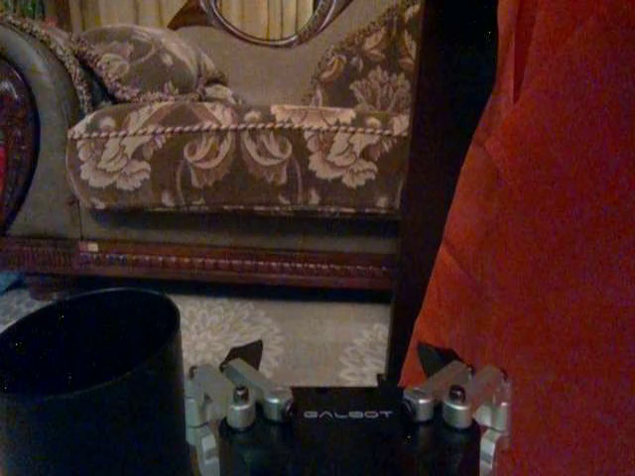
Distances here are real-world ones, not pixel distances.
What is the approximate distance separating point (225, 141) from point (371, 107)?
2.490ft

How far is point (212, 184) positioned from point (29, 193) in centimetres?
55.9

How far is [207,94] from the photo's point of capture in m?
1.34

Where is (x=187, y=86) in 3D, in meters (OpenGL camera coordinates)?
(-0.442, 0.394, -1.059)

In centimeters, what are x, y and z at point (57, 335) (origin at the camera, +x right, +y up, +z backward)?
(-40.1, -10.3, -48.6)

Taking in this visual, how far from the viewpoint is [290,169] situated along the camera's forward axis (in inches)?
33.78

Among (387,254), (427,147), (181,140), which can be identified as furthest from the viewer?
(387,254)

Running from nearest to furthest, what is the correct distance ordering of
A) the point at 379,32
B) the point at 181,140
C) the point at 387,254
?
the point at 181,140 → the point at 387,254 → the point at 379,32

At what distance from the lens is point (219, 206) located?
0.87m

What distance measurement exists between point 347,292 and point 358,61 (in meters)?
0.78

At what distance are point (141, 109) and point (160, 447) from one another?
2.325 ft

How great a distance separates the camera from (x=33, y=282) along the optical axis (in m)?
1.00

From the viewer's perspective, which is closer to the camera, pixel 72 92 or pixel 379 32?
pixel 72 92

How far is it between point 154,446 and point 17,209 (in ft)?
2.94

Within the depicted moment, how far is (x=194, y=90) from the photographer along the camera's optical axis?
1.12 meters

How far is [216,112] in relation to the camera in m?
0.87

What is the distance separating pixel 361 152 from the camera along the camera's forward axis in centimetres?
86.1

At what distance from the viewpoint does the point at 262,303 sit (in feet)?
3.54

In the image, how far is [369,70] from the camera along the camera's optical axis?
1406 millimetres

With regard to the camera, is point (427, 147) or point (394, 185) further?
point (394, 185)

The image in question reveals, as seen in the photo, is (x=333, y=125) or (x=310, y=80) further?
(x=310, y=80)

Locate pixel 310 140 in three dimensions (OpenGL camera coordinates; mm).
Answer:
(-29, 209, -854)

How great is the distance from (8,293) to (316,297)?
1001mm
